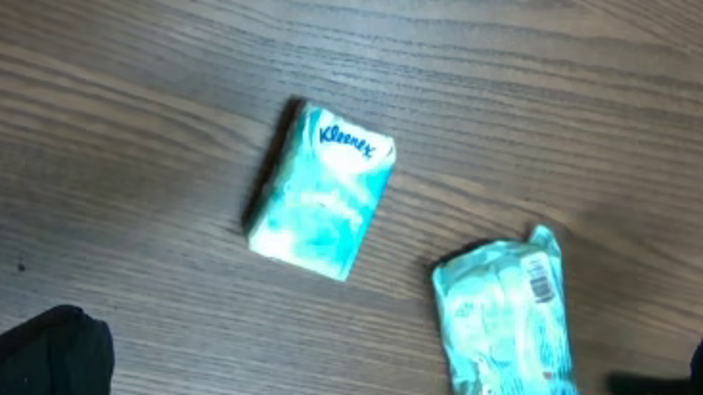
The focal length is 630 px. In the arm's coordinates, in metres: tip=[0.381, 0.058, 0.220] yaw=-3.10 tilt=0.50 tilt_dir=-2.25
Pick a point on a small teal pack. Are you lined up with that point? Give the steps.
Small teal pack: pixel (313, 217)
Spot straight below the gripper: (236, 148)
Offset right in the image ≈ 0.032 m
Offset up in the image ≈ -0.030 m
Image right, in the arm's axes = (cos(yaw), sin(yaw)) = (cos(-3.10), sin(-3.10)) = (-0.999, -0.042)
Image up, in the arm's axes = (-sin(yaw), cos(yaw)) = (0.042, -0.999)
Move = offset right * image right + offset up * image up = 0.032 * (-0.999, -0.042) + (-0.030) * (0.042, -0.999) = (-0.033, 0.029) m
Target = tip + move = (0.381, 0.058) + (-0.033, 0.029) = (0.348, 0.087) m
Distance to move = sqrt((-0.033)^2 + 0.029^2) = 0.044 m
Lined up (within 0.02 m)? 0.044 >= 0.02, so no
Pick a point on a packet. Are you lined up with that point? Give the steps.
Packet: pixel (500, 282)
Spot straight below the gripper: (236, 148)
Offset right in the image ≈ 0.135 m
Offset up in the image ≈ -0.074 m
Image right, in the arm's axes = (cos(yaw), sin(yaw)) = (cos(-3.10), sin(-3.10)) = (-0.999, -0.042)
Image up, in the arm's axes = (-sin(yaw), cos(yaw)) = (0.042, -0.999)
Move = offset right * image right + offset up * image up = 0.135 * (-0.999, -0.042) + (-0.074) * (0.042, -0.999) = (-0.138, 0.068) m
Target = tip + move = (0.381, 0.058) + (-0.138, 0.068) = (0.243, 0.126) m
Distance to move = sqrt((-0.138)^2 + 0.068^2) = 0.154 m
Lined up (within 0.02 m)? 0.154 >= 0.02, so no
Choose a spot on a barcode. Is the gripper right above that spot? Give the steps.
Barcode: pixel (535, 265)
Spot straight below the gripper: (236, 148)
Offset right in the image ≈ 0.157 m
Offset up in the image ≈ -0.068 m
Image right, in the arm's axes = (cos(yaw), sin(yaw)) = (cos(-3.10), sin(-3.10)) = (-0.999, -0.042)
Image up, in the arm's axes = (-sin(yaw), cos(yaw)) = (0.042, -0.999)
Move = offset right * image right + offset up * image up = 0.157 * (-0.999, -0.042) + (-0.068) * (0.042, -0.999) = (-0.160, 0.061) m
Target = tip + move = (0.381, 0.058) + (-0.160, 0.061) = (0.221, 0.119) m
Distance to move = sqrt((-0.160)^2 + 0.061^2) = 0.171 m
Lined up (within 0.02 m)? 0.171 >= 0.02, so no
